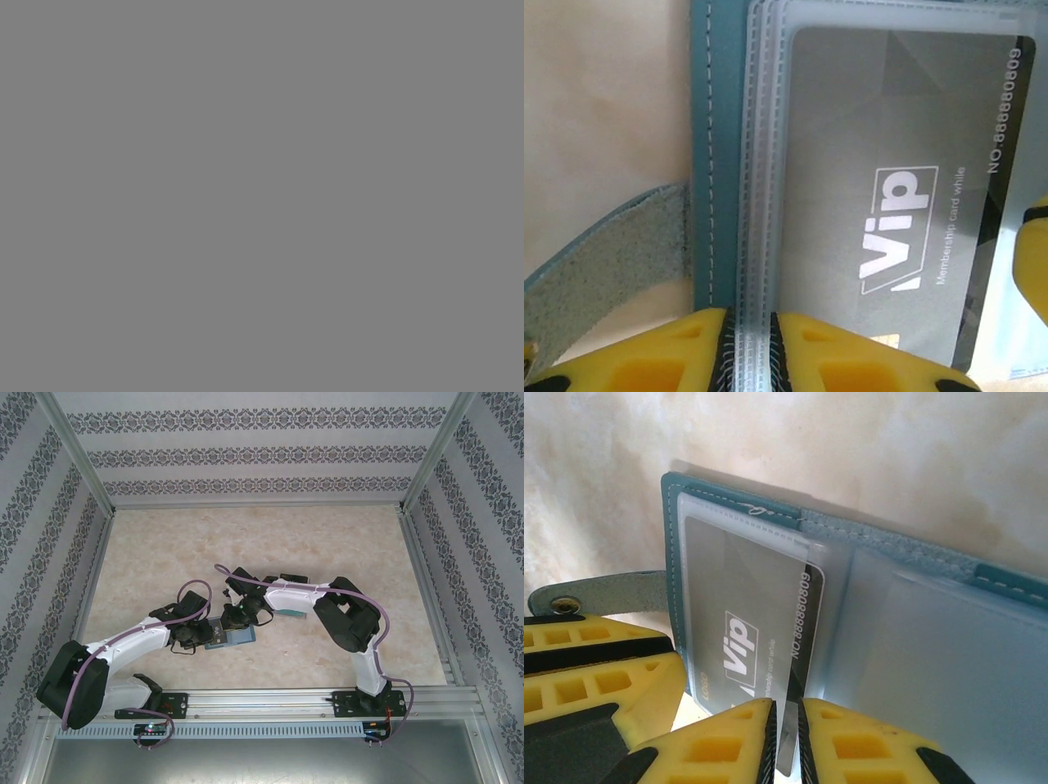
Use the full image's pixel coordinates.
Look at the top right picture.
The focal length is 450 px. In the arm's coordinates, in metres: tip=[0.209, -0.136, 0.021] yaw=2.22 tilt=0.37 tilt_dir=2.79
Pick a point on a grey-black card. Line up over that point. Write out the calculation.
Grey-black card: pixel (905, 235)
Where the gripper would land: (748, 324)
Error right in the image ≈ 0.035 m
Error up in the image ≈ 0.018 m
Image right, in the arm's axes = (cos(yaw), sin(yaw)) = (cos(2.22), sin(2.22)) = (-0.605, 0.797)
Image up, in the arm's axes = (-sin(yaw), cos(yaw)) = (-0.797, -0.605)
Move = error right · image right + error up · image up = 0.035 · (-0.605, 0.797) + 0.018 · (-0.797, -0.605) = (-0.036, 0.017) m
New position = tip + move = (0.209, -0.136) + (-0.036, 0.017) = (0.173, -0.119) m
Length of the move = √((-0.036)² + 0.017²) = 0.040 m
Lined up already (within 0.02 m)? 0.040 ≥ 0.02, so no
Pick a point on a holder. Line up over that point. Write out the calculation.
Holder: pixel (717, 121)
Where the gripper would land: (748, 324)
Error right in the image ≈ -0.007 m
Error up in the image ≈ 0.044 m
Image right, in the arm's axes = (cos(yaw), sin(yaw)) = (cos(2.22), sin(2.22)) = (-0.605, 0.797)
Image up, in the arm's axes = (-sin(yaw), cos(yaw)) = (-0.797, -0.605)
Move = error right · image right + error up · image up = -0.007 · (-0.605, 0.797) + 0.044 · (-0.797, -0.605) = (-0.031, -0.032) m
New position = tip + move = (0.209, -0.136) + (-0.031, -0.032) = (0.178, -0.168) m
Length of the move = √((-0.031)² + (-0.032)²) = 0.045 m
Lined up already (within 0.02 m)? 0.045 ≥ 0.02, so no
